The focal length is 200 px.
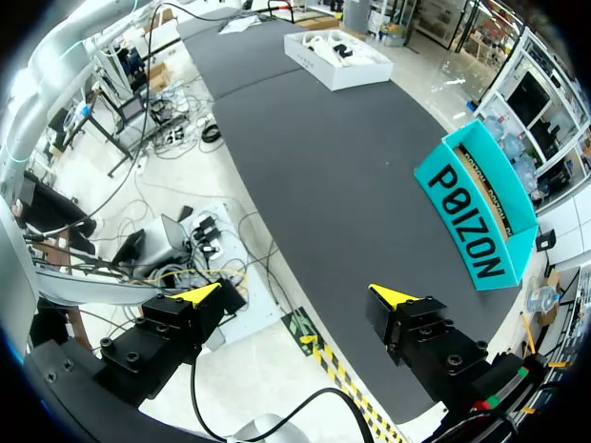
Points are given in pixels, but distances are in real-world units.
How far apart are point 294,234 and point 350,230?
0.126m

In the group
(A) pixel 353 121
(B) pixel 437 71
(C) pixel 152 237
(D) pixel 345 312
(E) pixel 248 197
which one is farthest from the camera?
(B) pixel 437 71

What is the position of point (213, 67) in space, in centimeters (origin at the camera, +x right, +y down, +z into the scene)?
(-38.6, -71.5, 67.6)

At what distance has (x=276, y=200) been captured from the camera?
467 millimetres

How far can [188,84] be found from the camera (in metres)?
1.737

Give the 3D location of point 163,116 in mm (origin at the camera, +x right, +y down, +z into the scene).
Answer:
(-1293, -1014, 1463)

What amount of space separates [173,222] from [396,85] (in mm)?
1341

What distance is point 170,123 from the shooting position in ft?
4.964

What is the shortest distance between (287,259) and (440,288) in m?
0.392

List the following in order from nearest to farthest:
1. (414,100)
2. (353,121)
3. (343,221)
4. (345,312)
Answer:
(345,312), (343,221), (353,121), (414,100)

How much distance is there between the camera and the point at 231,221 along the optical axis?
3.755 feet

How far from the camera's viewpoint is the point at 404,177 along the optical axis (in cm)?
47.6

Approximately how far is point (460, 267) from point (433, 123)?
1.649 feet

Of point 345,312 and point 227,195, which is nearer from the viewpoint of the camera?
point 345,312

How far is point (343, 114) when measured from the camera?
0.543 m

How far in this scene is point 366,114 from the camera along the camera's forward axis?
54.4 cm

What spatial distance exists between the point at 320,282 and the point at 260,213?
0.668 ft

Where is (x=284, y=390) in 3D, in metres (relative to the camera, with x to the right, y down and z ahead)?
(-0.070, 1.068, 0.943)

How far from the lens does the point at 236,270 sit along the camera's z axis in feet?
3.465

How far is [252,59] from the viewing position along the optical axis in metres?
0.673

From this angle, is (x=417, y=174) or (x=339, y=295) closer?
(x=339, y=295)

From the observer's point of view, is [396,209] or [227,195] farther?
[227,195]

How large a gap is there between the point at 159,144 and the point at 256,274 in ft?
5.046
